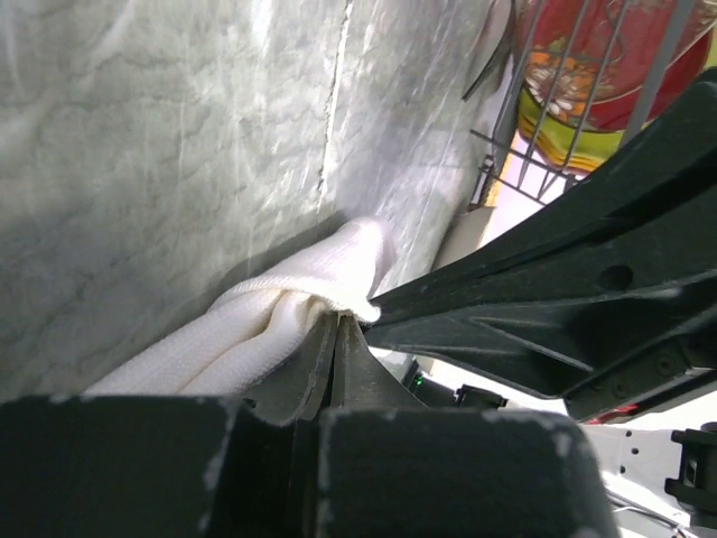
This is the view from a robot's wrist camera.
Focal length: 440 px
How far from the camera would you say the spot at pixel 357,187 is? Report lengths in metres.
0.166
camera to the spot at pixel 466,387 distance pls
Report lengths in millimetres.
587
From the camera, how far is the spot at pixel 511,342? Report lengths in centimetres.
15.4
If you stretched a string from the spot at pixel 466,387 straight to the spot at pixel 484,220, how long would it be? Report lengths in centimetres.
24.8
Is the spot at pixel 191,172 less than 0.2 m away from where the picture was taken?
Yep.
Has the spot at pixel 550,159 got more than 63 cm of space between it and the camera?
Nope.
